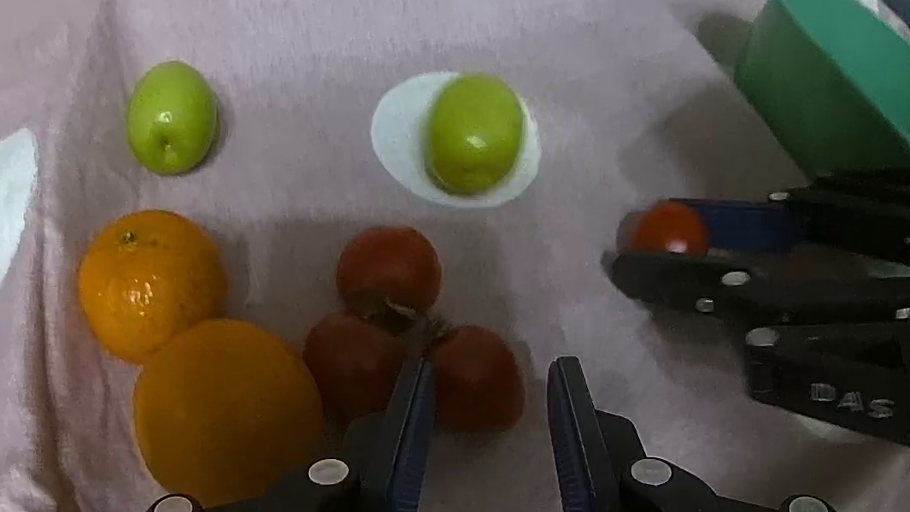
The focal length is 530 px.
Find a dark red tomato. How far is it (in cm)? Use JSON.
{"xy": [384, 263], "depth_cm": 14.0}
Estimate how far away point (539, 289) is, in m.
0.173
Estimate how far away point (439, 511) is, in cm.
12.6
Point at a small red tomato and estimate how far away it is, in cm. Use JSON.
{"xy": [479, 386], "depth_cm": 12.8}
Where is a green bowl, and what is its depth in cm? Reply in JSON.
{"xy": [844, 93], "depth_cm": 17.0}
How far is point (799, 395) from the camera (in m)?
0.102
